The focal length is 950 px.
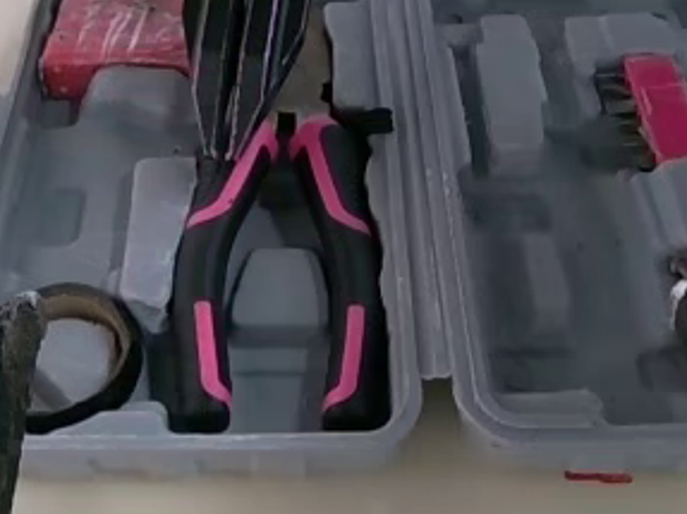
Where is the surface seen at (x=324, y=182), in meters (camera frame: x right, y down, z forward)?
(-0.006, -0.021, 0.264)

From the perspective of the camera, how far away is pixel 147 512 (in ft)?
0.718

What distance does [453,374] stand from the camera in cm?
22.4

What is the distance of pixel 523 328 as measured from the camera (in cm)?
24.3

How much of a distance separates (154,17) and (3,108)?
59 millimetres

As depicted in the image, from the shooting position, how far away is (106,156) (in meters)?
0.278

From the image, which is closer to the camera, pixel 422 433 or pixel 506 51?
pixel 422 433

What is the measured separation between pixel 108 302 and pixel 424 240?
8.3 centimetres

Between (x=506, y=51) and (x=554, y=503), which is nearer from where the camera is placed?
(x=554, y=503)

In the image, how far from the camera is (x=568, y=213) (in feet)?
0.877

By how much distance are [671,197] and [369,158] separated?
3.24 inches

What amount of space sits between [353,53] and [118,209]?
0.293ft

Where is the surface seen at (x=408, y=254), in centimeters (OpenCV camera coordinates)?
(1.6, -0.1, 24.4)

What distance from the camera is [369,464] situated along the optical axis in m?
0.224

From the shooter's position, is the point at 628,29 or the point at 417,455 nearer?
the point at 417,455

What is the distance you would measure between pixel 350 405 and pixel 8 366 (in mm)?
142

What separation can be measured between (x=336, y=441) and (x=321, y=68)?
0.130 metres

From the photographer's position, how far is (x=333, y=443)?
216 millimetres

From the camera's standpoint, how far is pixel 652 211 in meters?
0.262

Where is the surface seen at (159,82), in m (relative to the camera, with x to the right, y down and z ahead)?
(-0.058, -0.055, 0.290)

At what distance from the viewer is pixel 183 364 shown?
0.231 metres
